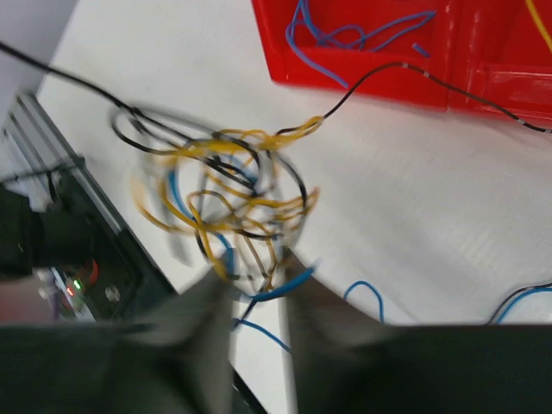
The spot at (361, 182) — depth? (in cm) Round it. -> The depth is 26cm.
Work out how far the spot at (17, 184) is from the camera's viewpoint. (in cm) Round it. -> Depth: 49cm.
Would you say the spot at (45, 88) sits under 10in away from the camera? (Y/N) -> N
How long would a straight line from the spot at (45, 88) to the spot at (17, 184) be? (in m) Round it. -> approx 0.14m
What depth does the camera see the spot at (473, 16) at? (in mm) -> I'd estimate 165mm.
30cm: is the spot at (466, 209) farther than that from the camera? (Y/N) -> N
